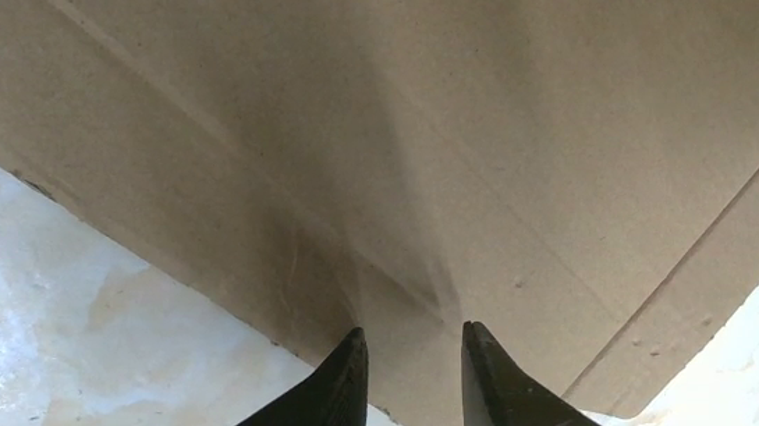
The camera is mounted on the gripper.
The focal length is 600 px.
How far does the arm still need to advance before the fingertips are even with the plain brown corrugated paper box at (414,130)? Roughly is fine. Estimated 3 cm.
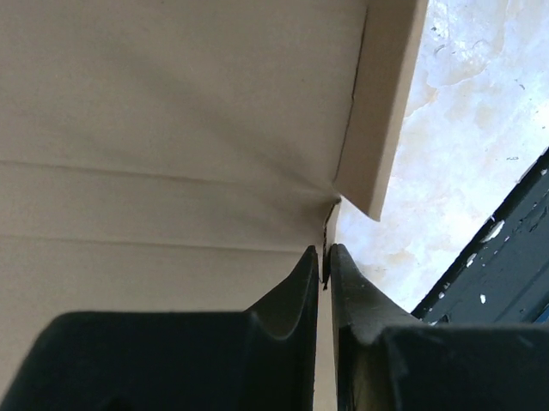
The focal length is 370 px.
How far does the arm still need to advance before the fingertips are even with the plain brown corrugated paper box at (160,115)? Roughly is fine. Estimated 4 cm.
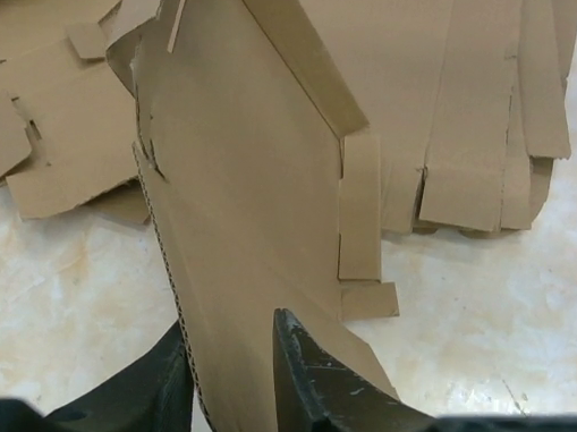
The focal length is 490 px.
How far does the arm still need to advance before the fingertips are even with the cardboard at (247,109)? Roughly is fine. Estimated 16 cm.
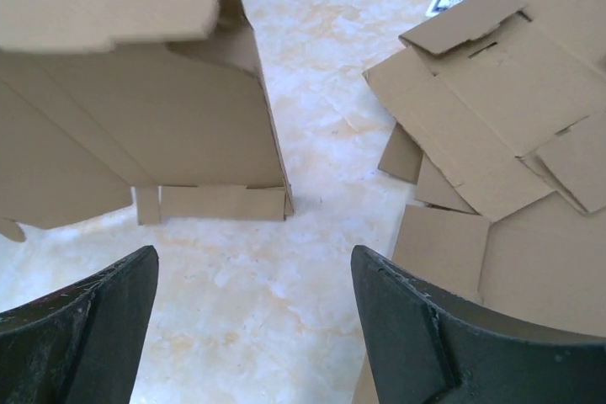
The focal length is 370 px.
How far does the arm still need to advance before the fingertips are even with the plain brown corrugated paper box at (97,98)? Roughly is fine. Estimated 11 cm.
